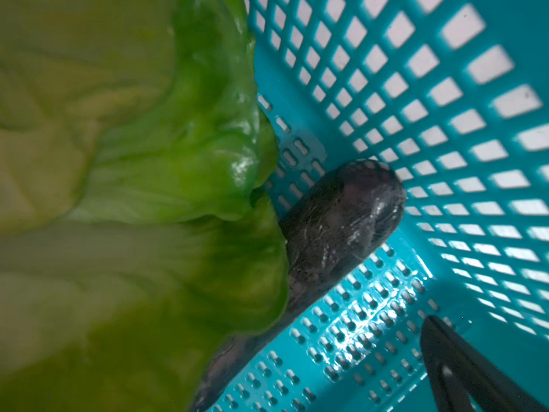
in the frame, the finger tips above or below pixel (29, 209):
below
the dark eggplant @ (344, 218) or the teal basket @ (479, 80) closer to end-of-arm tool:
the dark eggplant
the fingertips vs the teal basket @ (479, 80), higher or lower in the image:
lower
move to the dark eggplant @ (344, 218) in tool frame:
1.8 cm right, then 3.4 cm up, then 2.3 cm forward
